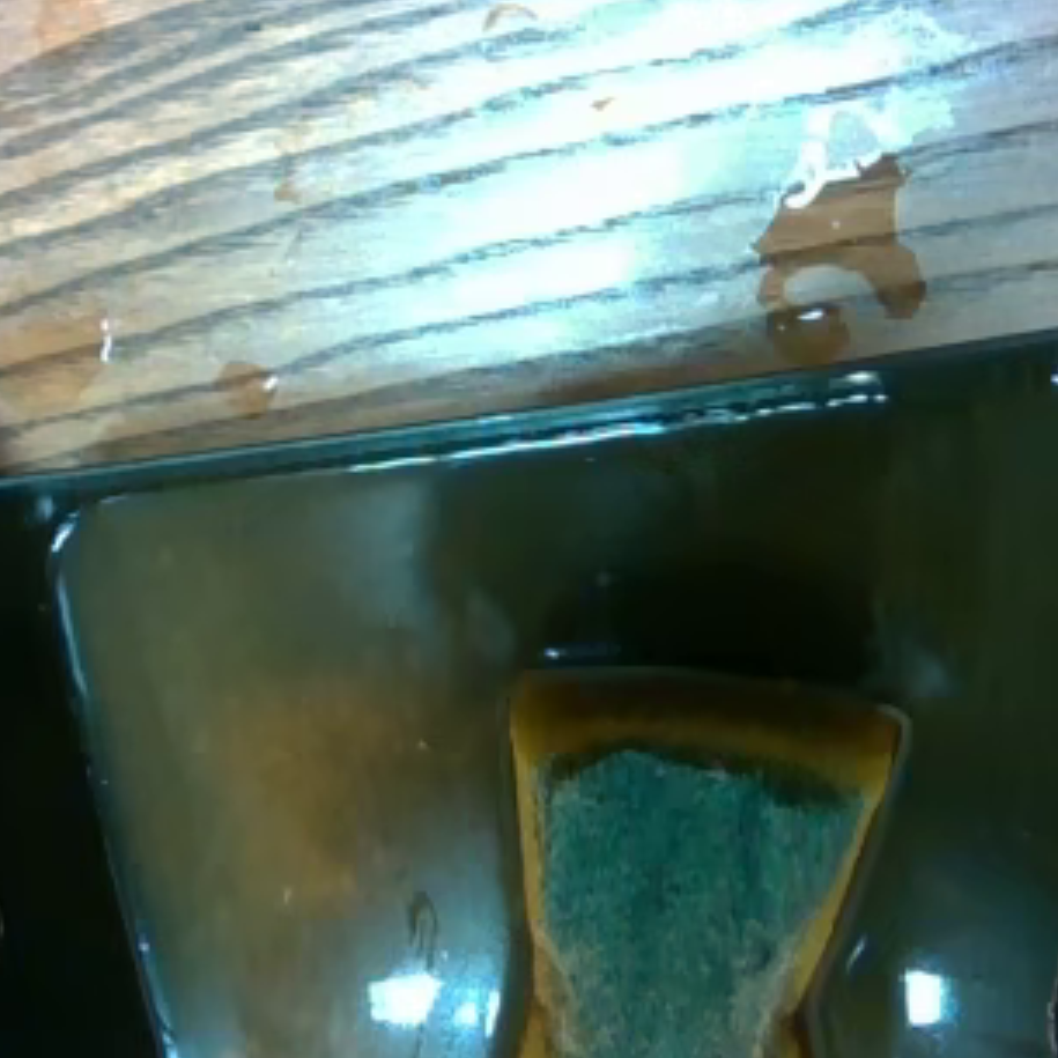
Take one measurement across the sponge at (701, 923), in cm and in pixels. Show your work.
True size ≈ 4.4 cm
Edge pixels: (520, 917), (836, 929)
Size in the image = √((836 − 520)² + (929 − 917)²) = 316 px
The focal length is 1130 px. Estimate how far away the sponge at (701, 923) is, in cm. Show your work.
Depth = focal length × true size / size in the image = 1130 × 4.4 / 316 = 15.7 cm
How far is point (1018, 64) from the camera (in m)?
0.151
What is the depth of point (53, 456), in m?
0.191
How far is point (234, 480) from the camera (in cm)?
18.1
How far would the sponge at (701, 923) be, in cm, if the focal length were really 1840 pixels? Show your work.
Depth = focal length × true size / size in the image = 1840 × 4.4 / 316 = 25.6 cm
